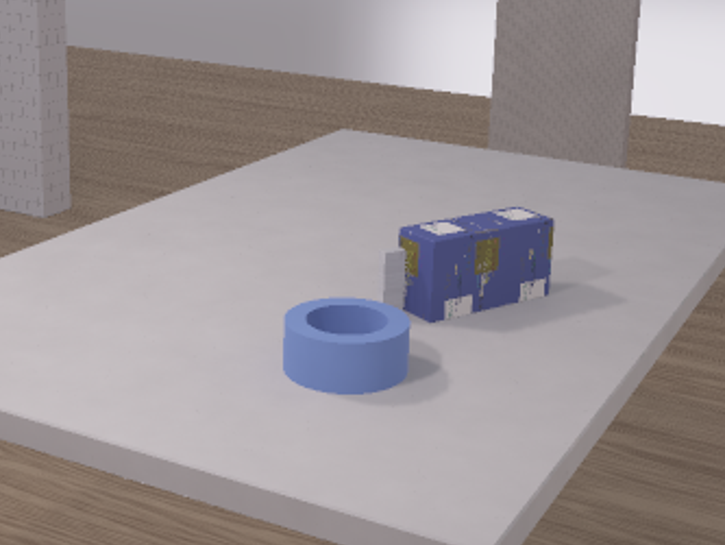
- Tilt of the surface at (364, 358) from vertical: 0 deg
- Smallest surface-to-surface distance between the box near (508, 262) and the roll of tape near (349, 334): 8.9 centimetres
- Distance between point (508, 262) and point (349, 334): 22.0 centimetres
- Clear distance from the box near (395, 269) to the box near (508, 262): 1.0 centimetres
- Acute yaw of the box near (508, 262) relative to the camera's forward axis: 54 deg
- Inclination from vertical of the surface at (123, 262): 90 deg
